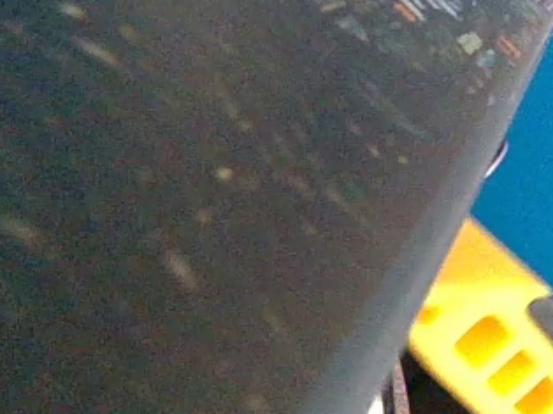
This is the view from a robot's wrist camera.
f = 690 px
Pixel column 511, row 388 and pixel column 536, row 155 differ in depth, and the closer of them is pixel column 511, row 388.
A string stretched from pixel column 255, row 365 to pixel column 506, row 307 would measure eight centimetres.
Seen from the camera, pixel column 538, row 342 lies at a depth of thirteen centimetres.
